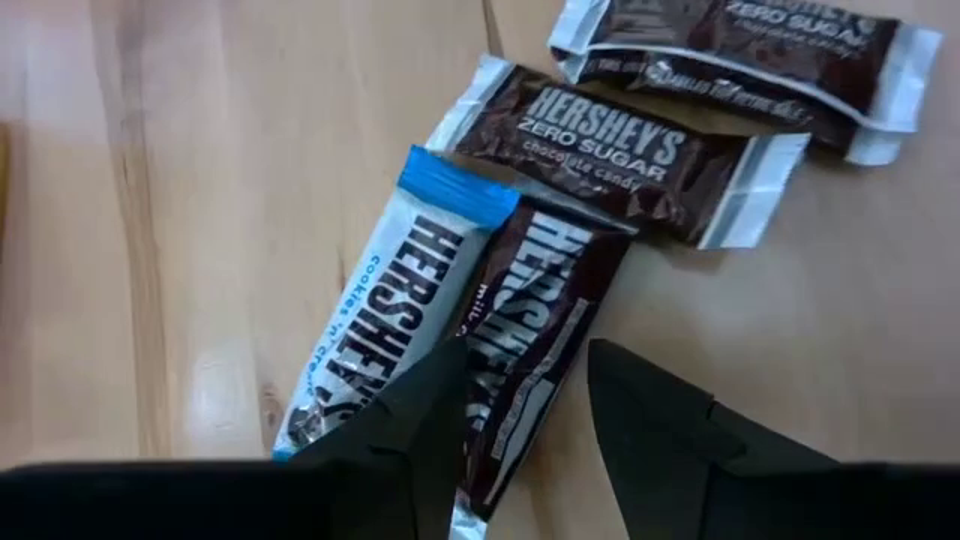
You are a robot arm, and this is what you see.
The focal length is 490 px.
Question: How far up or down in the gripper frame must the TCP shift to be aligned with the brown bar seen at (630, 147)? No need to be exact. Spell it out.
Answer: up five centimetres

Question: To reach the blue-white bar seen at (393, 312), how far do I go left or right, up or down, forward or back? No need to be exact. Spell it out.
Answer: left three centimetres / up one centimetre / forward zero centimetres

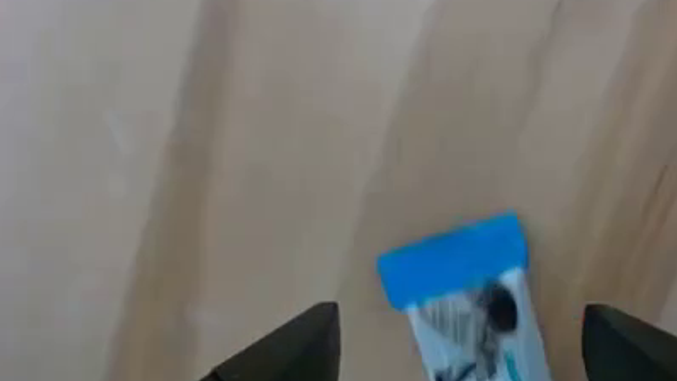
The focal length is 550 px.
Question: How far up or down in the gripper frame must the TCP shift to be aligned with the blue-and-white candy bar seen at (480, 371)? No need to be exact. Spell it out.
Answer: down two centimetres

